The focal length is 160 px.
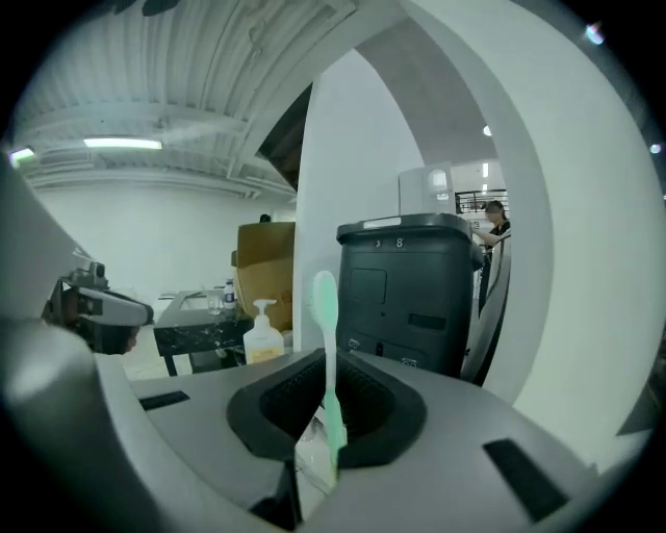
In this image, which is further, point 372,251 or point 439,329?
point 372,251

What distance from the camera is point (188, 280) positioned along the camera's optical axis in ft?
7.573

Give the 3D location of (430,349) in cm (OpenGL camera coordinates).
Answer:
(30.8, -26.0, -42.5)

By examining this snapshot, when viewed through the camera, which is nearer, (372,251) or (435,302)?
(435,302)

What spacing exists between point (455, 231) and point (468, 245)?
81 mm

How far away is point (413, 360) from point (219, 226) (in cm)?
353.2

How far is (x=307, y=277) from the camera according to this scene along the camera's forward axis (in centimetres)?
79.7

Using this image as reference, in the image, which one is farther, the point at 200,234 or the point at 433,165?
the point at 200,234

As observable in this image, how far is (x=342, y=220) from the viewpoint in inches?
37.35

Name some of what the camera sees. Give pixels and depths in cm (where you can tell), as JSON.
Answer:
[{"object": "mint-green toothbrush", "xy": [326, 334]}, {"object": "dark bin", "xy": [416, 293], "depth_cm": 46.4}]

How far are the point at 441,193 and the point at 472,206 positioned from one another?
502.0 centimetres

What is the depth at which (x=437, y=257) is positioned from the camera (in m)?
0.431

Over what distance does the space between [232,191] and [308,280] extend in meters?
3.063

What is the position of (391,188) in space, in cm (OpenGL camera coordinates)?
(57.2, 79.1, -141.3)

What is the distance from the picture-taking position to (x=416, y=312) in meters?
0.460

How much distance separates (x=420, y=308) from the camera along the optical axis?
454mm

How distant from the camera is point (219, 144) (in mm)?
1629

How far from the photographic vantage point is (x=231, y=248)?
111.37 inches
